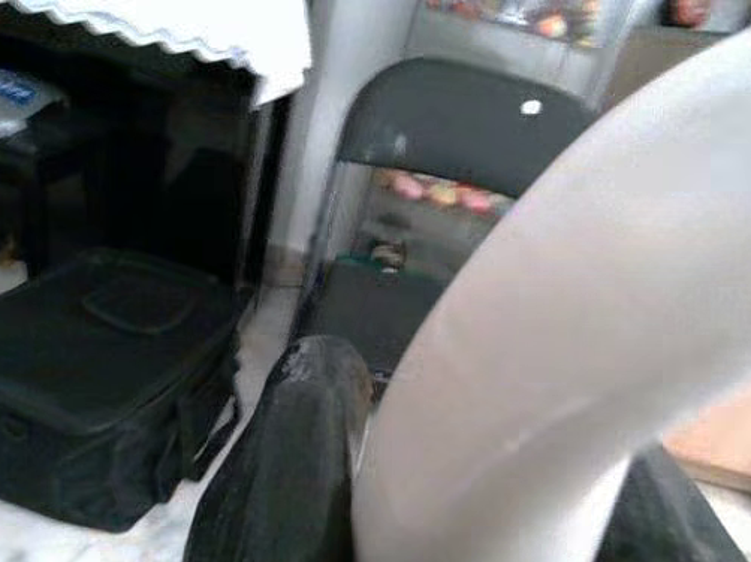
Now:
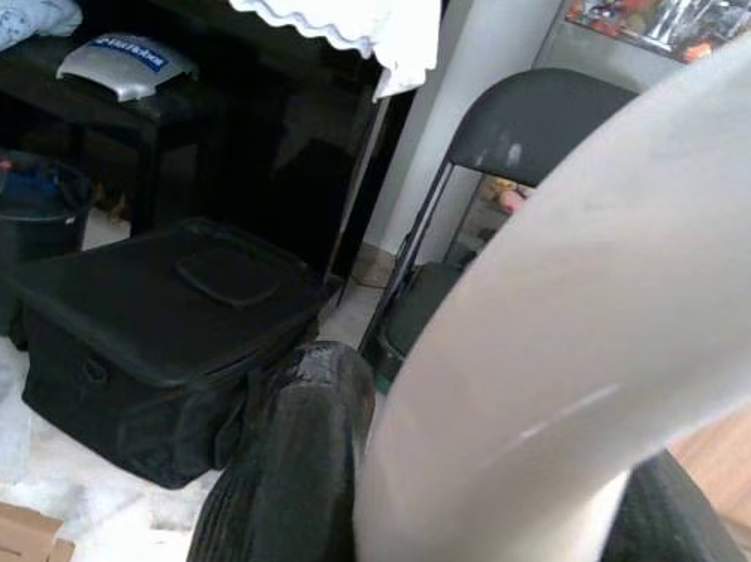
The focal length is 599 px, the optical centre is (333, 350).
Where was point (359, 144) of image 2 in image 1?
[247, 148]
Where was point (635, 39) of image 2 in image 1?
[493, 17]
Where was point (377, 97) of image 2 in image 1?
[259, 104]
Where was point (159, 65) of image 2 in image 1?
[25, 97]
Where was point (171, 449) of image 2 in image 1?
[110, 492]
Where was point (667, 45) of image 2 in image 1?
[524, 20]
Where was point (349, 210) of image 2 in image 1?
[249, 217]
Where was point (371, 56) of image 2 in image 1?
[245, 64]
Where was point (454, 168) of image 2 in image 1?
[346, 165]
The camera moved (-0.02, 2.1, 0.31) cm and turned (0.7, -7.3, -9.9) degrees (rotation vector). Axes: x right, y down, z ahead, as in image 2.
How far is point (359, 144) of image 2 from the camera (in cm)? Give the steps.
In image 1: (247, 148)
Lens distortion: small
Corrected for the turn = (247, 148) rotated by (-0.7, 7.3, 9.9) degrees = (359, 152)
Shift in y = 152 - 144 = 8 px, too small to triangulate
Estimated depth ≈ 110.8 cm
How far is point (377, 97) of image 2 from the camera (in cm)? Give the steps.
In image 1: (259, 104)
Lens distortion: small
Corrected for the turn = (259, 104) rotated by (-0.7, 7.3, 9.9) degrees = (378, 111)
Shift in y = 111 - 97 = 14 px
Pixels from centre = 111 - 350 = -239 px
Depth = (focal length × move down - pixels from centre × move ahead) / shift = (599 × 2.1 - (-239) × 0.31) / 14 = (1257.9 - (-74.09)) / 14 = 1331.99 / 14 = 95.1 cm
